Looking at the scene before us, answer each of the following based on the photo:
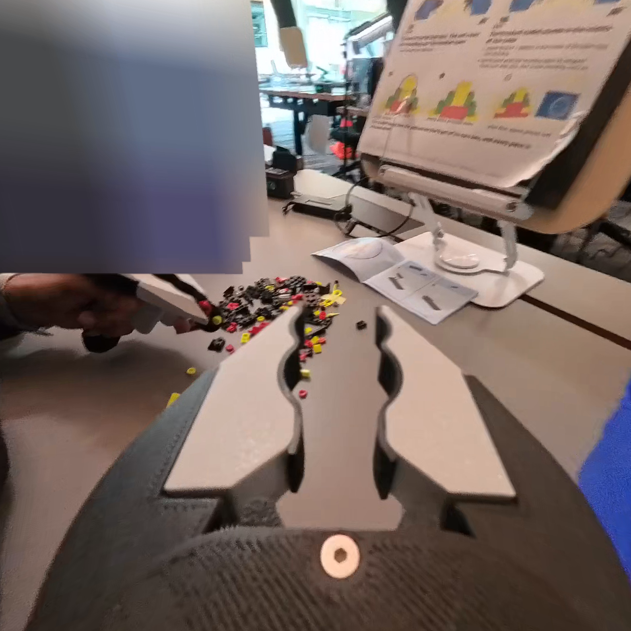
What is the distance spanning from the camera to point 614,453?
0.172m

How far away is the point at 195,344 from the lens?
0.393 m

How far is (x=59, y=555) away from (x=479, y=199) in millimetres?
412

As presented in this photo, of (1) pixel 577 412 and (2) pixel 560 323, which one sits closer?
(1) pixel 577 412

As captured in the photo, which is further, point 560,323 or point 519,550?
point 560,323

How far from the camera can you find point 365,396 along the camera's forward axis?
0.315 metres

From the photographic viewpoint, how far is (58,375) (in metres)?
0.362

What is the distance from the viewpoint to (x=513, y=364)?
33.7 cm

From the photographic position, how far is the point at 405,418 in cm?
7.5

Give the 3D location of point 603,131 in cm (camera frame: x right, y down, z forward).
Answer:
(27.1, -17.1, 28.8)

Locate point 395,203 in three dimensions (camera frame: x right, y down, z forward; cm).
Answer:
(19.9, -26.5, 77.5)

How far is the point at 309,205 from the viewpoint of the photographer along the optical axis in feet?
2.337

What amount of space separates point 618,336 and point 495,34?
1.248ft

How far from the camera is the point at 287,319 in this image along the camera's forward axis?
12.0cm

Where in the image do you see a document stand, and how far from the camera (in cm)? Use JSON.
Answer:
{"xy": [493, 271], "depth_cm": 49.1}

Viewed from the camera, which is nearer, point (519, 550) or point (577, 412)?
point (519, 550)

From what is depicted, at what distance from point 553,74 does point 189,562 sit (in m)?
0.464

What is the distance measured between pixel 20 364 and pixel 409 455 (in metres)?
0.464
